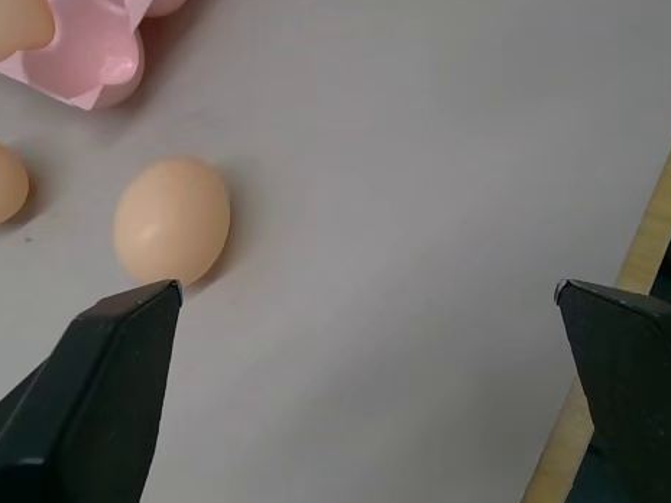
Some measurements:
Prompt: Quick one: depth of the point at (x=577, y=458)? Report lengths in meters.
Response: 0.170

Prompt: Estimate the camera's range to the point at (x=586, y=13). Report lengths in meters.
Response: 0.218

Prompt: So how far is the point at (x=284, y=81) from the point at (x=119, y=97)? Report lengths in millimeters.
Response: 69

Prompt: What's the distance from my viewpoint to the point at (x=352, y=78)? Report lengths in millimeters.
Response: 232

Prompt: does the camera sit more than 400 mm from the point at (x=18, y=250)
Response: no

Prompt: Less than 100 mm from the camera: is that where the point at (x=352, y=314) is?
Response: no

